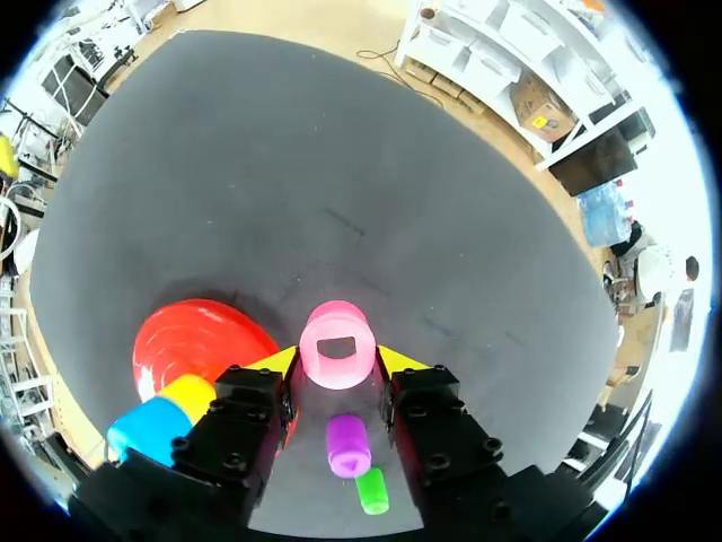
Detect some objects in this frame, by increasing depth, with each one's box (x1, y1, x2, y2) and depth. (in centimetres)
yellow cup: [158, 374, 217, 425], 12.8 cm
purple cup: [326, 414, 371, 479], 13.3 cm
red plate: [132, 299, 279, 401], 15.5 cm
white shelf: [407, 46, 552, 160], 88.2 cm
cardboard box: [458, 90, 487, 115], 98.0 cm
cardboard box: [431, 75, 464, 98], 98.4 cm
cardboard box: [405, 59, 437, 84], 99.3 cm

